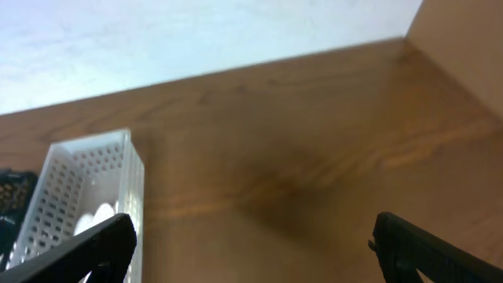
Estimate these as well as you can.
I need to line up with the dark basket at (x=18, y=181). How far sideways? Report lengths in centimeters. Roughly is fine. Answer in a sentence.
The side-to-side move that centers the gripper on the dark basket is 34 centimetres left.

How far away along the pointing direction is the dark basket from the gripper fingertips? Report lengths in centimeters. Roughly is fine. Answer in a sentence.
Along the gripper's pointing direction, the dark basket lies ahead of the fingertips by 23 centimetres.

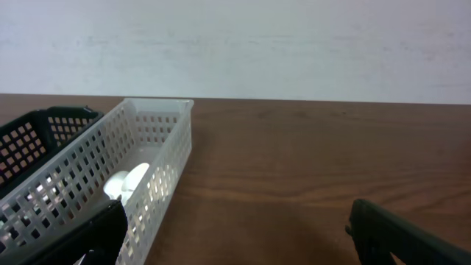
I need to line up with the dark basket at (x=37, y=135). How far sideways? Report lengths in centimeters. Roughly is fine. Answer in a sentence.
The side-to-side move that centers the gripper on the dark basket is 31 centimetres left.

How far away along the pointing direction is the dark basket from the gripper fingertips? Report lengths in centimeters. Roughly is fine. Answer in a sentence.
Along the gripper's pointing direction, the dark basket lies ahead of the fingertips by 26 centimetres.

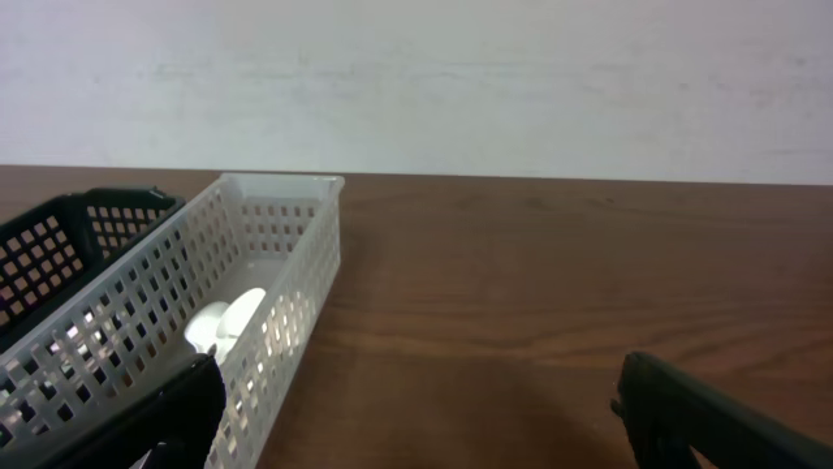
I need to line up with the dark basket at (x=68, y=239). How far sideways? Report lengths in centimeters. Roughly is fine. Answer in a sentence.
The side-to-side move that centers the gripper on the dark basket is 31 centimetres left.

How far away along the pointing direction is the dark basket from the gripper fingertips? Report lengths in centimeters. Roughly is fine. Answer in a sentence.
Along the gripper's pointing direction, the dark basket lies ahead of the fingertips by 27 centimetres.

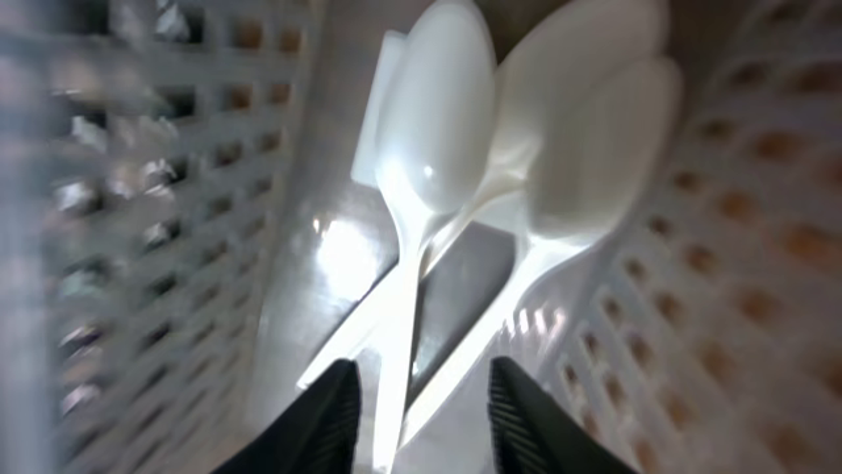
I need to line up with the white spoon at (x=592, y=169). How far sideways? Report lengths in centimeters. Roughly is fine. Answer in a sentence.
The side-to-side move that centers the gripper on the white spoon at (x=592, y=169) is 5 centimetres right.

How far away along the pointing direction is the white spoon at (x=592, y=169) from the gripper fingertips? Report lengths in centimeters. Roughly is fine. Answer in a sentence.
Along the gripper's pointing direction, the white spoon at (x=592, y=169) lies ahead of the fingertips by 5 centimetres.

